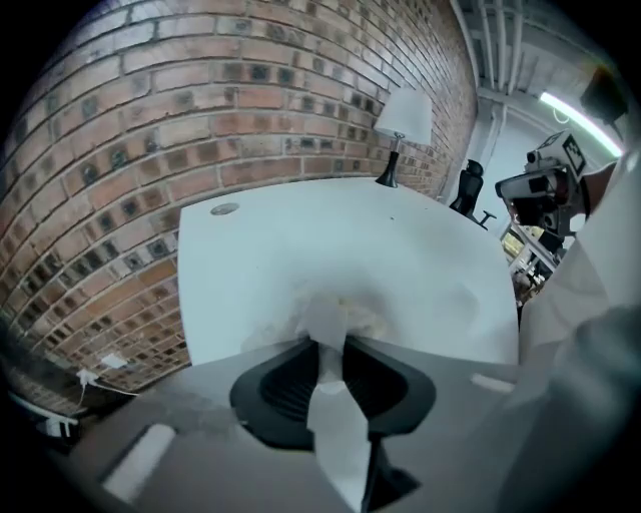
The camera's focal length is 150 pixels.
Q: I'd like the distance from the camera to the round grommet at <224, 209>.
Options: 179 millimetres | 258 millimetres | 371 millimetres
A: 258 millimetres
Q: Which is nearer to the camera, would you say: the spot at pixel <303, 364> or the white table at <351, 239>?
Options: the spot at pixel <303, 364> | the white table at <351, 239>
A: the spot at pixel <303, 364>
Q: What depth would a depth sensor at the camera report for the spot at pixel <237, 159>?
Options: 421 millimetres | 869 millimetres | 605 millimetres | 293 millimetres
A: 293 millimetres
Q: Depth check: which is nearer the camera, the crumpled white tissue at <327, 314> or the spot at pixel <251, 255>?
Options: the crumpled white tissue at <327, 314> | the spot at pixel <251, 255>
A: the crumpled white tissue at <327, 314>
Q: Measured from the camera, is the spot at pixel <287, 292> farther than the spot at pixel <253, 179>?
Options: No | Yes
A: No
